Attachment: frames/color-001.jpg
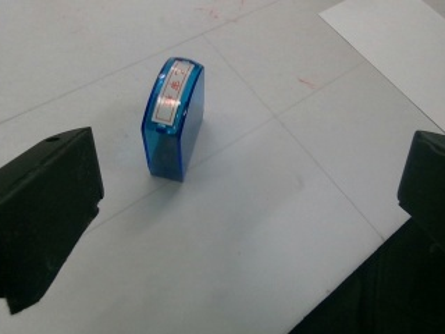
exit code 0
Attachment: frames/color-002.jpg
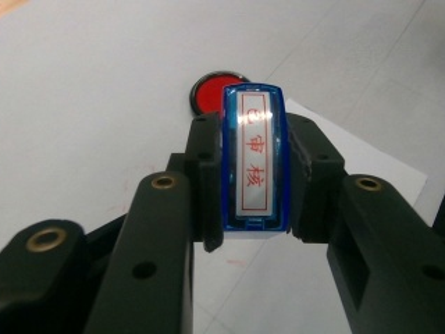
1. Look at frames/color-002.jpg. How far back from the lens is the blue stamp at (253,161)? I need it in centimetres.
10.1 cm
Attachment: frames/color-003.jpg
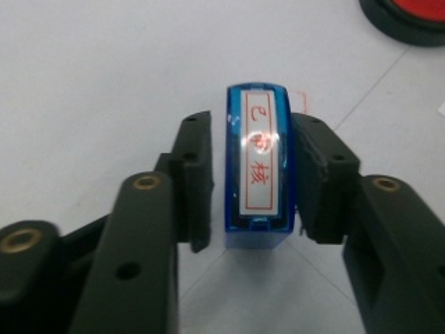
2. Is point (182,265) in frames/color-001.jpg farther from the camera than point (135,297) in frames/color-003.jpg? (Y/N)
Y
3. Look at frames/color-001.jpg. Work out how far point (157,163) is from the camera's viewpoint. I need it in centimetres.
16.8 cm
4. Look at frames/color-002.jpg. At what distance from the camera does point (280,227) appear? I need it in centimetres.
10.2 cm
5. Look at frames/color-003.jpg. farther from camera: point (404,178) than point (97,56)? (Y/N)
N
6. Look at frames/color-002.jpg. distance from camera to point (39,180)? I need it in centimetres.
26.0 cm
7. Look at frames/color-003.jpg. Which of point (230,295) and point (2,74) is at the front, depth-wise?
point (230,295)
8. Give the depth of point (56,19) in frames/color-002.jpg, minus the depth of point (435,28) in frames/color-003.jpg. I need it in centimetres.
20.7 cm
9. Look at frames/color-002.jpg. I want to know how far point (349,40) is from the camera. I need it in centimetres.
35.6 cm
